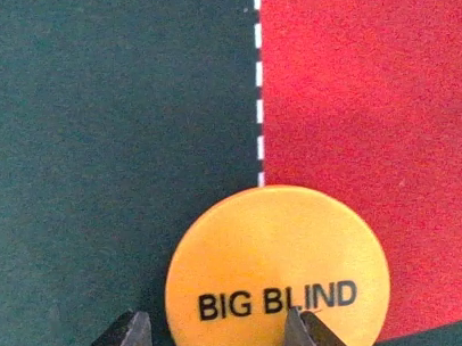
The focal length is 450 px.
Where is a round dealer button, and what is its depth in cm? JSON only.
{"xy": [275, 249], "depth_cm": 9.3}
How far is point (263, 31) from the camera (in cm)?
9.0
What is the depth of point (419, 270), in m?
0.101
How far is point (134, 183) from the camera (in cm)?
9.3
